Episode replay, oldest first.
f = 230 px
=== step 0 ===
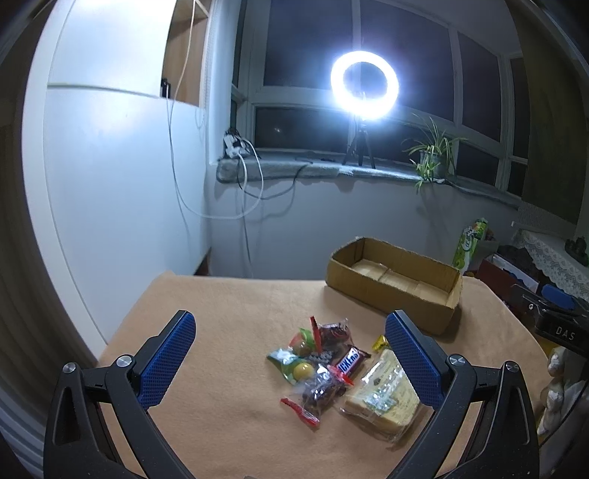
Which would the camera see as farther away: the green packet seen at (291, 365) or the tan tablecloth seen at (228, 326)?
The tan tablecloth, I'd say.

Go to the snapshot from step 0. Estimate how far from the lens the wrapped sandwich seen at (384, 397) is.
Approximately 7.6 in.

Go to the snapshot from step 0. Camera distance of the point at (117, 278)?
Somewhere near 11.8 in.

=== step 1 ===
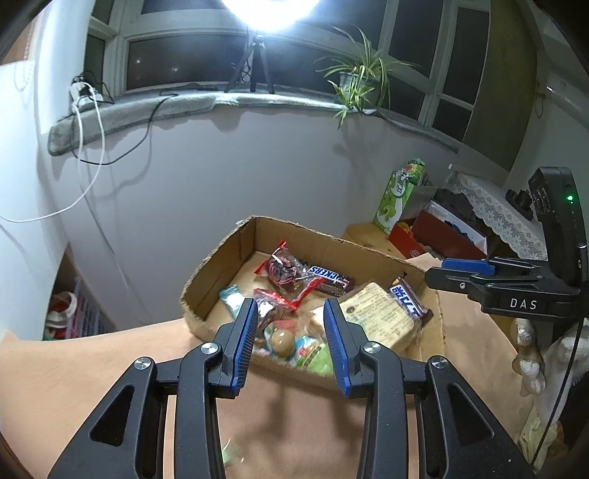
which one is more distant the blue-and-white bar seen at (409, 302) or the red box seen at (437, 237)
The red box.

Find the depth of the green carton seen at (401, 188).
The depth is 30.7 in.

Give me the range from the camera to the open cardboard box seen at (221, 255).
It's 9.7 in away.

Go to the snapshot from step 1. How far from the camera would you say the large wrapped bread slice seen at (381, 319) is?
Roughly 8.6 in.

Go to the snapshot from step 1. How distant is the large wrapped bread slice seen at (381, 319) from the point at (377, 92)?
I get 23.6 in.

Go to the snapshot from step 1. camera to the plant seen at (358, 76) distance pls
Roughly 18.8 in.

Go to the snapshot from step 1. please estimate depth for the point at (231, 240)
Maybe 10.3 in.

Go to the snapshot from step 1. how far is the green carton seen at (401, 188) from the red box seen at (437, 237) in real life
Just about 8.8 in.

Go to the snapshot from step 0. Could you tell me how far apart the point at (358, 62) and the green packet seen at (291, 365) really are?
Estimated: 36.6 in.

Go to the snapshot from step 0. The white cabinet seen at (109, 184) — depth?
The depth is 10.7 in.

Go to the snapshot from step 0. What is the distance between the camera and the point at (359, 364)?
Around 10.5 in.

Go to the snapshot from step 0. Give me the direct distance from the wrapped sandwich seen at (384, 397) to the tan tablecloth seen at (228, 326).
roughly 9.8 in

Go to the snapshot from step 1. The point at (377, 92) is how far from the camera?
Roughly 20.5 in from the viewpoint.

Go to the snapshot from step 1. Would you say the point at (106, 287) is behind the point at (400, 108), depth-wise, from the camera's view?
No

